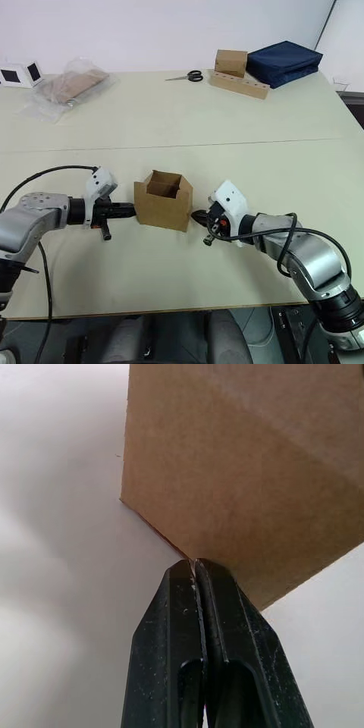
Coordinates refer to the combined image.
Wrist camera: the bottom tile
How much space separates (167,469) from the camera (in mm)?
84

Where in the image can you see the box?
(248, 478)

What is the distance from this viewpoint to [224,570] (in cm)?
7.5

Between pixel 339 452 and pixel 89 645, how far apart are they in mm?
80

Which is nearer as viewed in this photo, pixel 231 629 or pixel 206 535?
pixel 231 629

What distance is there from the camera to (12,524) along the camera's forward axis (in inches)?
3.91

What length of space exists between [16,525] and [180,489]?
0.06 metres

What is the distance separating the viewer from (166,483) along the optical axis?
0.290ft

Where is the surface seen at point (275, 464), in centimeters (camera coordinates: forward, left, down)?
(6.2, -1.9, -1.7)

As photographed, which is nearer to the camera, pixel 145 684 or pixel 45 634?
pixel 145 684

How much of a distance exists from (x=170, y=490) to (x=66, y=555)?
0.138 ft

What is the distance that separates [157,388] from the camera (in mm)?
68

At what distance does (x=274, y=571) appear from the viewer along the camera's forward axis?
8.1cm

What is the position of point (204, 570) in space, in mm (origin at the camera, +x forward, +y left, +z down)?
(74, -5, 6)

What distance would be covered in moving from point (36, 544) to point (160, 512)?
4.3 centimetres

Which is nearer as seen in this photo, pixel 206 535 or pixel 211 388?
pixel 211 388

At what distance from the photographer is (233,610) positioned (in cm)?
6.7

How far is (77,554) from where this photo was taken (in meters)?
0.10
